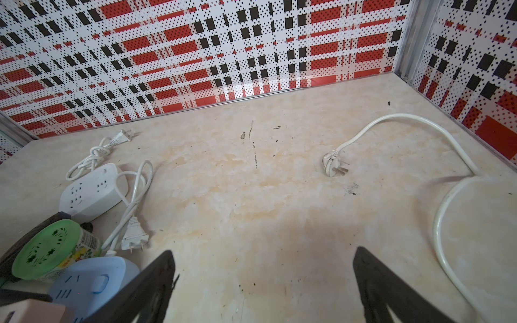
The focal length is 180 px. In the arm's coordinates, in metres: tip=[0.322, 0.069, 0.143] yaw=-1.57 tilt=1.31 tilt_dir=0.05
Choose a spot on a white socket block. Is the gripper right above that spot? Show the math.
White socket block: pixel (88, 196)
Where the gripper would land: (285, 313)
Gap right in the picture ≈ -0.317 m
Gap up in the picture ≈ 0.153 m
Picture right, in the arm's axes = (cos(yaw), sin(yaw)) = (cos(-1.57), sin(-1.57)) = (0.001, -1.000)
Picture up, in the arm's axes = (-sin(yaw), cos(yaw)) = (1.000, 0.001)
Move = gap right × picture right + gap up × picture up = -0.317 × (0.001, -1.000) + 0.153 × (1.000, 0.001) = (0.153, 0.317) m
Goal = tip + move = (0.322, 0.069) + (0.153, 0.317) = (0.475, 0.386) m
Length of the move = √(0.153² + 0.317²) = 0.352 m
Lined up (within 0.02 m)? 0.352 ≥ 0.02, so no
